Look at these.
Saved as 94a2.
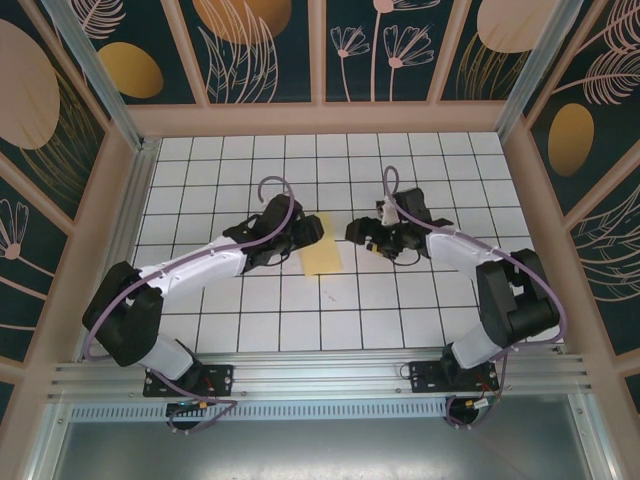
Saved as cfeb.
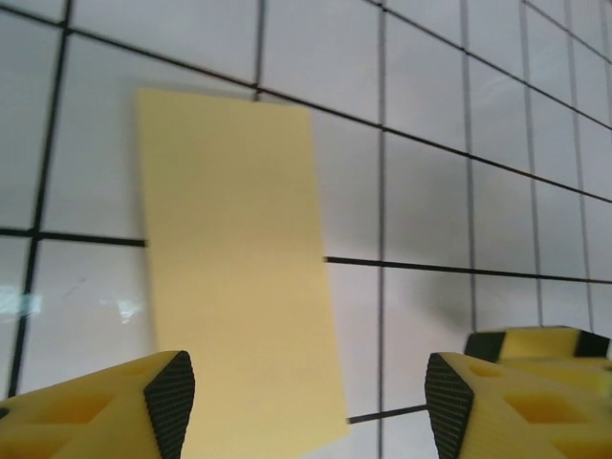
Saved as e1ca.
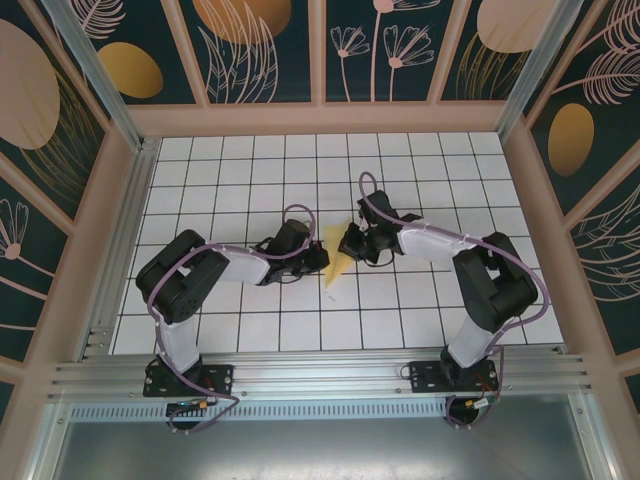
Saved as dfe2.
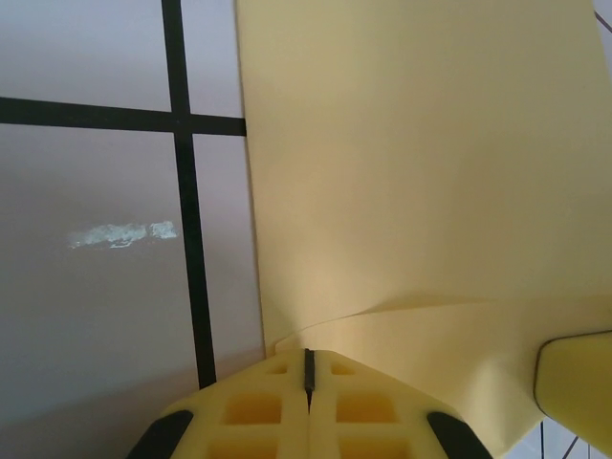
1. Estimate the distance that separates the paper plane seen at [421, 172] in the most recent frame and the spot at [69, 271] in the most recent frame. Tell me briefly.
Roughly 107 mm.
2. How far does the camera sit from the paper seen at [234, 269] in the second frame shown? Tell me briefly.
Somewhere near 209 mm.
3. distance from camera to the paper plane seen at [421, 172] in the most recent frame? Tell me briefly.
129 mm, roughly.
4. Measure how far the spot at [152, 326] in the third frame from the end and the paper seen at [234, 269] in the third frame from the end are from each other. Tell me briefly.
About 51 mm.
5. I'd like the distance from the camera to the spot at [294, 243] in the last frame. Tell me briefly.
About 95 mm from the camera.
